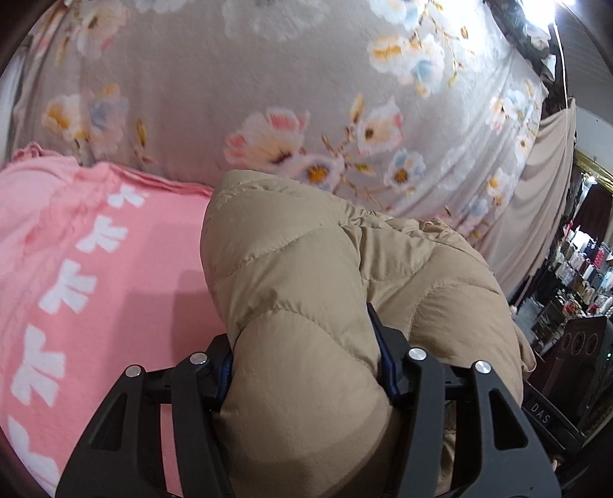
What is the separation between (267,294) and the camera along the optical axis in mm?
93

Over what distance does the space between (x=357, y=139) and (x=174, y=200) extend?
0.507 meters

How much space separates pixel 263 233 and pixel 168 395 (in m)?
0.089

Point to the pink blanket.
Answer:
(77, 276)

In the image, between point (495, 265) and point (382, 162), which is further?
point (495, 265)

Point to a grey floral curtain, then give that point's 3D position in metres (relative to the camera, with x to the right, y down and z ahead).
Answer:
(290, 96), at (-0.033, -0.332, 0.437)

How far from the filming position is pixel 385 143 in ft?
2.057

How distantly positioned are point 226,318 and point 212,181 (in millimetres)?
549

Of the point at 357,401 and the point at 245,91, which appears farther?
the point at 245,91

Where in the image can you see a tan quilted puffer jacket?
(307,291)

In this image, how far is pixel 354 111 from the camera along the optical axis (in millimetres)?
515

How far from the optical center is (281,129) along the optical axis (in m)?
0.491

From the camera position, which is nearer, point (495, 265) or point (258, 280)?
point (258, 280)

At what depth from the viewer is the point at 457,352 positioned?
98 mm

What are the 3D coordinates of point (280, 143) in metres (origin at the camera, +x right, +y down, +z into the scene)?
(-0.061, -0.249, 0.518)

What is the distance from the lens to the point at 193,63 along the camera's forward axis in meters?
0.328

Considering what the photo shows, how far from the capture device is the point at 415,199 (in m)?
0.786

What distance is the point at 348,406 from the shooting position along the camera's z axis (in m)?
0.065

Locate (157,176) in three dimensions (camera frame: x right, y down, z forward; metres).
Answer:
(-0.382, -0.183, 0.497)

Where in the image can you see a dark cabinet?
[587, 363]
